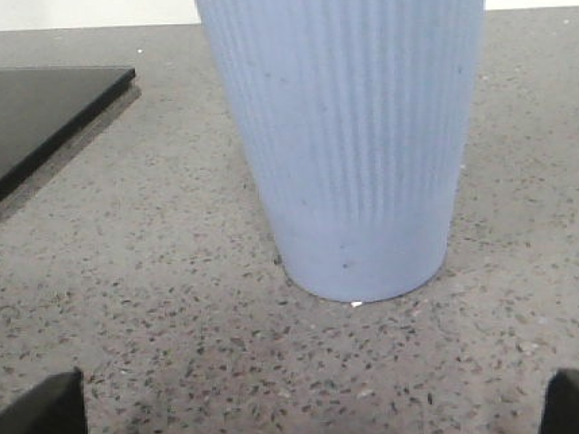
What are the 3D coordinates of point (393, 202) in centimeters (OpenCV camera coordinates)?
(2.6, -0.4, 16.3)

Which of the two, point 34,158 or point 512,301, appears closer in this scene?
point 512,301

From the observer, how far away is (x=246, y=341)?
0.197 meters

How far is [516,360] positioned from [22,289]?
16.7 centimetres

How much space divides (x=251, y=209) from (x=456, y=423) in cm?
12.9

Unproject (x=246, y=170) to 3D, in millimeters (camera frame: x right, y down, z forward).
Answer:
(-19, -21, 294)

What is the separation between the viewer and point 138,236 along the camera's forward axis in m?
0.257

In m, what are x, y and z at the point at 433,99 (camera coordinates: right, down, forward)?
(0.031, -0.025, 0.142)

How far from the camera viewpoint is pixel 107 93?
37.6 cm

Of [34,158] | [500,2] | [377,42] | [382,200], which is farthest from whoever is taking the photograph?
[500,2]

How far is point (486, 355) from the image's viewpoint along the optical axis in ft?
0.590

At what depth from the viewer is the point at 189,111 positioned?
0.360 metres

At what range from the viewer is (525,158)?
0.269m

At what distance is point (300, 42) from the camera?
13.2 cm

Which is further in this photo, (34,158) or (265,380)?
(34,158)

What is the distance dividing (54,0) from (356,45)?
0.438m

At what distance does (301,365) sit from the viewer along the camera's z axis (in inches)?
7.30

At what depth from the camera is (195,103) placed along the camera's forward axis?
37.0cm

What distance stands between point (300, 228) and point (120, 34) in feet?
1.183

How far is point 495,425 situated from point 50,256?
17.2 centimetres

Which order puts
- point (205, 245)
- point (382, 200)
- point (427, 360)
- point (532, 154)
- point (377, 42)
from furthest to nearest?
point (532, 154) → point (205, 245) → point (427, 360) → point (382, 200) → point (377, 42)

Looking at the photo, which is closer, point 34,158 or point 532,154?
point 532,154

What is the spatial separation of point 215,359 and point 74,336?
0.049 m
